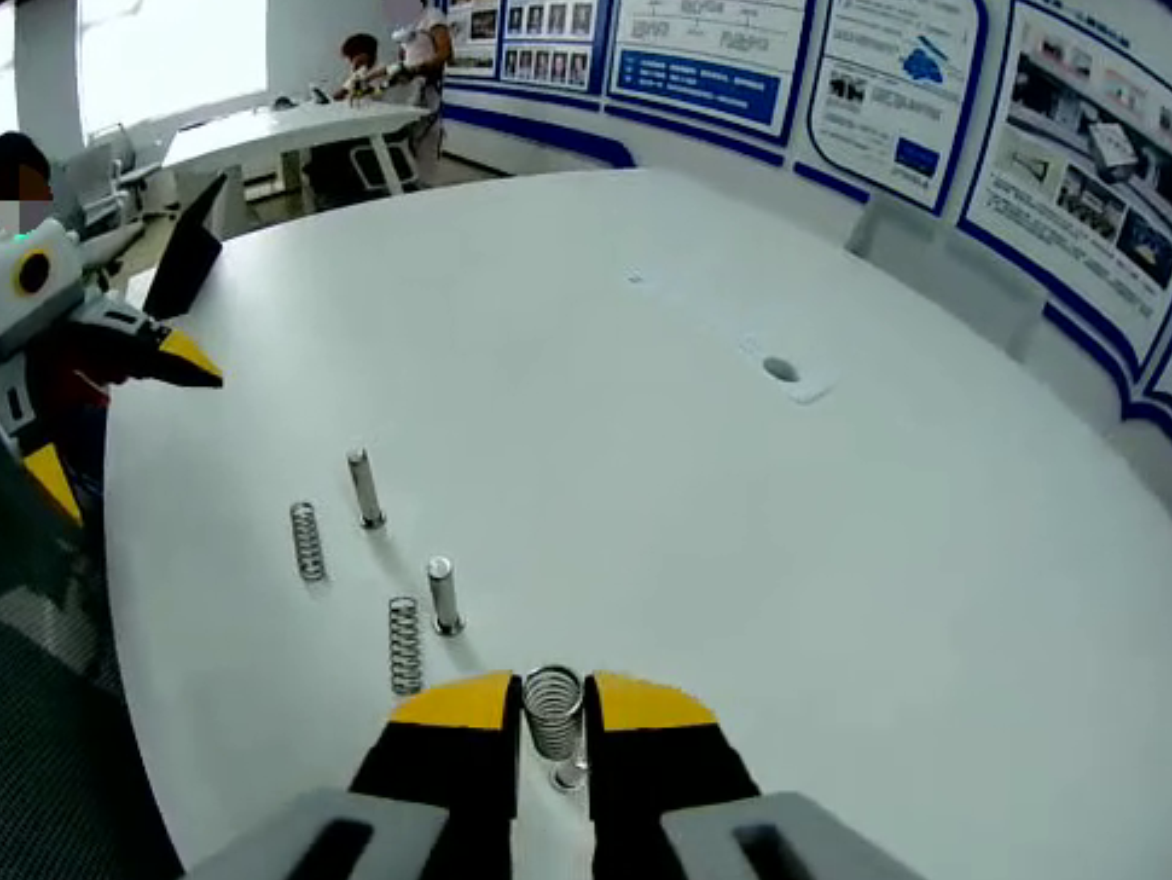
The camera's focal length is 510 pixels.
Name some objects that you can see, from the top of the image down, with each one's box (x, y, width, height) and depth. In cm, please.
1. white table: [162, 102, 261, 94], 163.9 cm
2. white chair: [350, 133, 70, 63], 202.0 cm
3. black laptop: [143, 172, 87, 147], 53.3 cm
4. silver metal pin: [348, 447, 36, 82], 26.3 cm
5. silver metal pin: [428, 556, 36, 80], 21.7 cm

